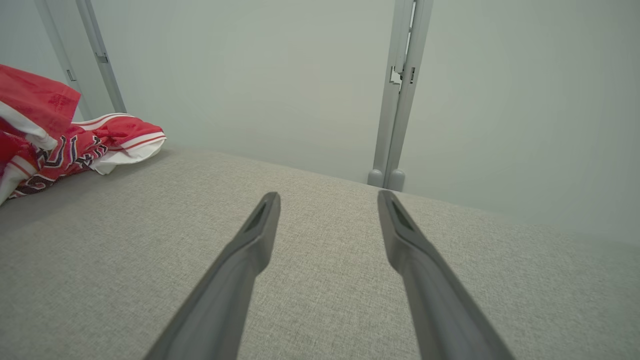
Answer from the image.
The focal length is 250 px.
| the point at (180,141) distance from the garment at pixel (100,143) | 52.4 cm. |
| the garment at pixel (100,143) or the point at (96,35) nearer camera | The garment at pixel (100,143). |
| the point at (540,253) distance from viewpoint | 24.9 cm. |
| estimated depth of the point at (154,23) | 67.4 cm. |
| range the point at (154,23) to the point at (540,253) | 96.9 cm. |
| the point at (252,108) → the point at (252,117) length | 2.5 cm. |
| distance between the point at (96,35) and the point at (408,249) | 113.2 cm. |
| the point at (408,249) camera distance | 7.6 cm. |
